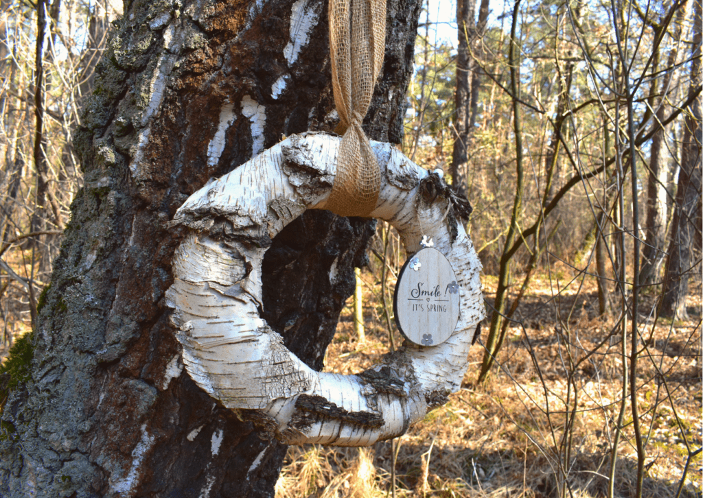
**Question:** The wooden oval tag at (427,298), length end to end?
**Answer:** roughly 98 millimeters

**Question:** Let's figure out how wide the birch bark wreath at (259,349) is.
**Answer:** roughly 289 millimeters

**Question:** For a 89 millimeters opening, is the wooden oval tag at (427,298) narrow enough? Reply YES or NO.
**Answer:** YES

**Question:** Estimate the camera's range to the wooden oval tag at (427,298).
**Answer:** roughly 590 millimeters

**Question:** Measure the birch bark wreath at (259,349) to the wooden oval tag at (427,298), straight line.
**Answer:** roughly 177 millimeters

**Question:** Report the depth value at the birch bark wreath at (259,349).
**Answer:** roughly 518 millimeters

